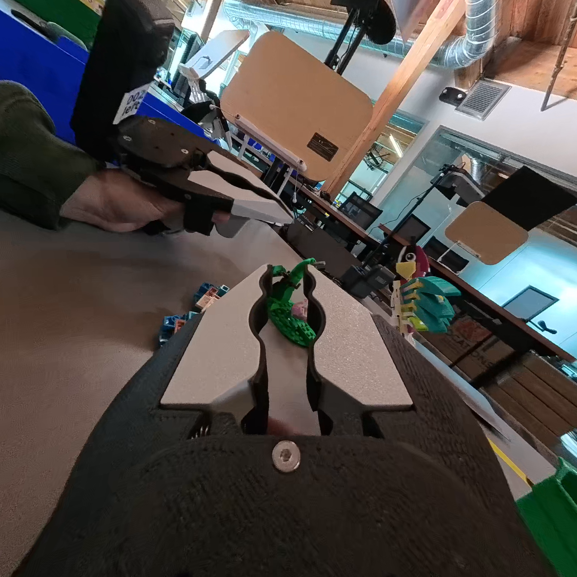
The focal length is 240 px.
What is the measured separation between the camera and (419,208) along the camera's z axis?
11.720 ft

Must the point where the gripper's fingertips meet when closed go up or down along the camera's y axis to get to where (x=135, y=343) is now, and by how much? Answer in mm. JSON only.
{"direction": "down", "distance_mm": 51}

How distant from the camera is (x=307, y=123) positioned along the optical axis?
1.950 feet

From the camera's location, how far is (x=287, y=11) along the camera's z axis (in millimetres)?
3999

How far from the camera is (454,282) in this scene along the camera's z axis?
55.97 inches

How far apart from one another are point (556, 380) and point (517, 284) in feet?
3.647

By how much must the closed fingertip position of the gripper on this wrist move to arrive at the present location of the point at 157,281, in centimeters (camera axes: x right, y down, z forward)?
(-12.0, 0.7, 7.0)

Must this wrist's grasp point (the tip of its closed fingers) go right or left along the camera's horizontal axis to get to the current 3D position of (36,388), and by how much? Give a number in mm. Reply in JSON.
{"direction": "left", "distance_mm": 121}

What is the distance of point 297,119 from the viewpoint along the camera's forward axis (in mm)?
595

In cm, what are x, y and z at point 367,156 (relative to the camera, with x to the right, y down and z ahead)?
(152.7, -256.0, 470.3)

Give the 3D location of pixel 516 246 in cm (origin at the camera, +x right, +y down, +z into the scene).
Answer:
(122.9, -22.6, 130.5)

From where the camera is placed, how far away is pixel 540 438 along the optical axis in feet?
9.018

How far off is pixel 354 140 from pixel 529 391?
12.489ft

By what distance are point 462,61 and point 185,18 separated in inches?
218.66

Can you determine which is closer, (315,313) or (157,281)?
(315,313)

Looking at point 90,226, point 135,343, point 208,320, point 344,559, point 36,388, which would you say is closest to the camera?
point 344,559

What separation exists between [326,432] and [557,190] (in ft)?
5.180

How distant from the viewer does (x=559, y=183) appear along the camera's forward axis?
2.769m

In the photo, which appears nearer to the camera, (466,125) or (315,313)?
(315,313)

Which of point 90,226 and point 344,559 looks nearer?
point 344,559

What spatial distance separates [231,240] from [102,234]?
195mm

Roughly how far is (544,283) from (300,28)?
200.94 inches

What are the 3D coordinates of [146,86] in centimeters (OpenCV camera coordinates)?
(-11.0, -15.7, 18.8)

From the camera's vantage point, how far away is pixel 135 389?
6.8 cm

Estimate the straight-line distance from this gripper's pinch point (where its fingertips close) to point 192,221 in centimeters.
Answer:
12.8

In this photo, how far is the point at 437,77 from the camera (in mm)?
3435

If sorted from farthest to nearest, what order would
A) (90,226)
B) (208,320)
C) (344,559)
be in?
(90,226), (208,320), (344,559)
